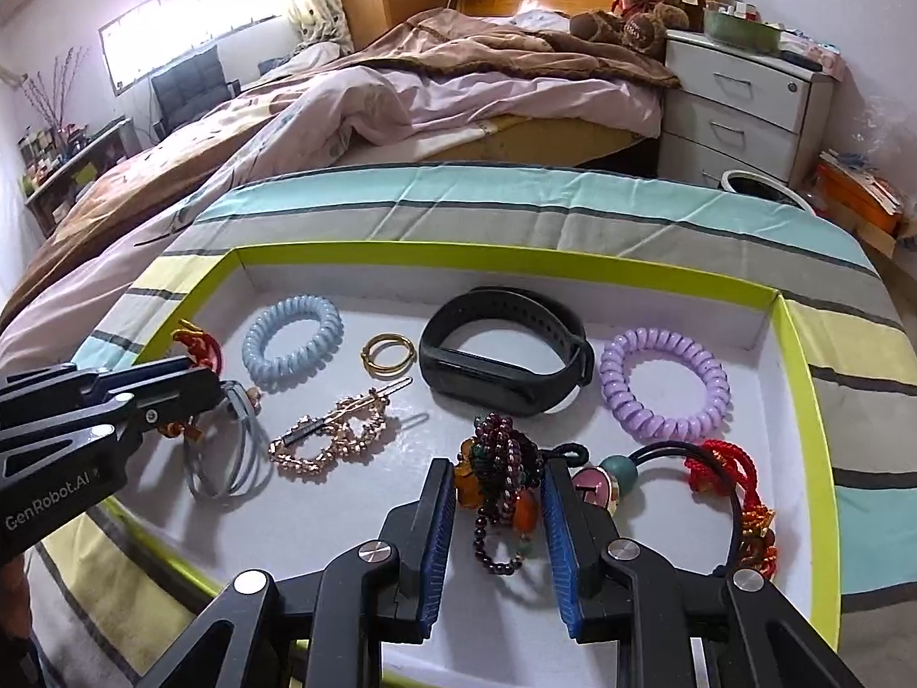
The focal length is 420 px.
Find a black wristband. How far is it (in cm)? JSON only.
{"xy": [477, 380], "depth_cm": 14.3}
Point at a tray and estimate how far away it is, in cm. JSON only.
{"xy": [499, 653], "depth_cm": 9.9}
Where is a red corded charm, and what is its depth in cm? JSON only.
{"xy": [758, 538], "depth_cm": 10.1}
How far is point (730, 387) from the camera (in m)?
0.14
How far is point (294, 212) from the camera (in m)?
0.28
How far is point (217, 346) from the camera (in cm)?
16.3
